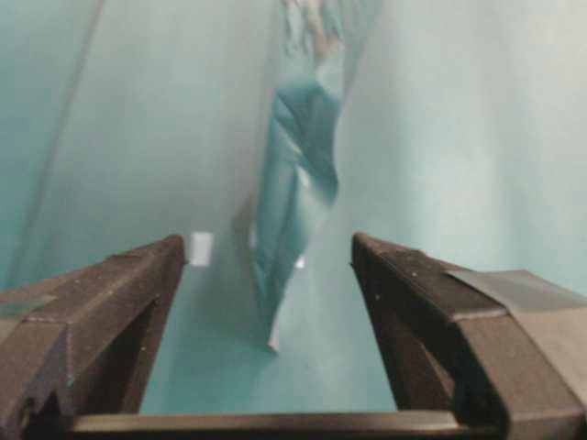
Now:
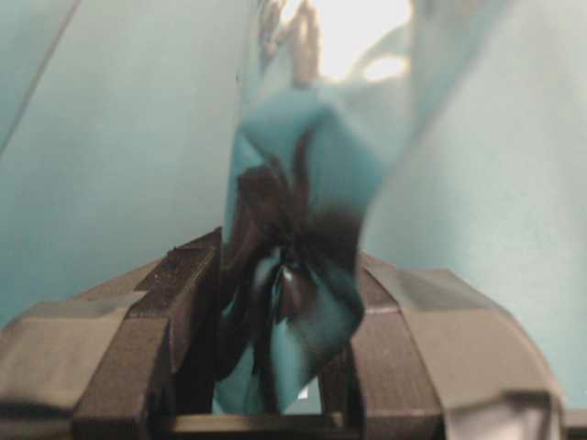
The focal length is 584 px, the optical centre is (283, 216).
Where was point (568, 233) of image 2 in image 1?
[480, 194]
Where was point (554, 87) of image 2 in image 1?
[481, 92]
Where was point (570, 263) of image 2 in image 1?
[480, 214]
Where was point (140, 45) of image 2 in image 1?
[180, 70]
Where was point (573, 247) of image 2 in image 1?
[483, 203]
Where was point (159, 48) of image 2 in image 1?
[193, 71]
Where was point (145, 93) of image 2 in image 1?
[186, 106]
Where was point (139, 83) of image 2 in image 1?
[182, 99]
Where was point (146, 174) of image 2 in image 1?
[192, 164]
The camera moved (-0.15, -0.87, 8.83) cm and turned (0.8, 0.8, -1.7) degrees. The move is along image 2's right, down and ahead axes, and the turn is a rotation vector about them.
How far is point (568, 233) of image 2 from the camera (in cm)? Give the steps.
Match in image 1: (480, 194)
Lens distortion: small
Without the rotation = (480, 194) rotated by (-0.8, -0.8, 1.7) degrees = (471, 208)
Disparity in x = 471 - 568 = -97 px
Pixels from centre = 471 - 283 = 188 px
Depth = (focal length * move right - pixels from centre * move ahead) / disparity = (584 * (-0.15) - 188 * 8.83) / (-97) = (-87.6 - 1660.04) / (-97) = -1747.64 / (-97) = 18.0 cm
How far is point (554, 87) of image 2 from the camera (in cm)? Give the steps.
Match in image 1: (481, 92)
Lens distortion: small
Without the rotation = (481, 92) rotated by (-0.8, -0.8, 1.7) degrees = (475, 107)
Disparity in x = 475 - 554 = -79 px
Pixels from centre = 475 - 283 = 192 px
Depth = (focal length * move right - pixels from centre * move ahead) / disparity = (584 * (-0.15) - 192 * 8.83) / (-79) = (-87.6 - 1695.36) / (-79) = -1782.96 / (-79) = 22.6 cm
